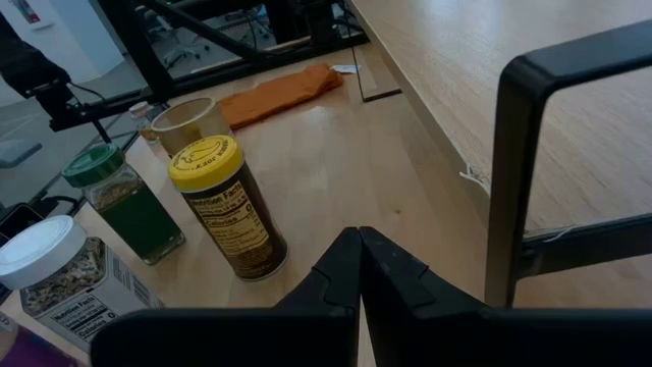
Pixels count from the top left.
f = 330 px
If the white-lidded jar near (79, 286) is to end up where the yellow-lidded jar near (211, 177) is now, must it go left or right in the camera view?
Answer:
right
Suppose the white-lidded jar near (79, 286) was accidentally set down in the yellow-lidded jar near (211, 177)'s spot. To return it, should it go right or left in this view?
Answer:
left
